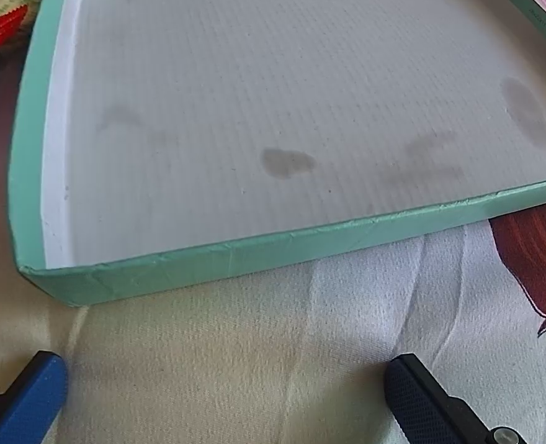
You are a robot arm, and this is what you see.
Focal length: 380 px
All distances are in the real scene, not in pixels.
distance the point at (439, 285) to the point at (384, 320): 2.4 cm
the point at (416, 285) camera depth: 11.6 cm
viewer distance to the point at (384, 320): 11.0 cm
the point at (439, 285) to the point at (454, 399) depth separation: 3.9 cm
the point at (128, 332) distance from lens: 9.9 cm
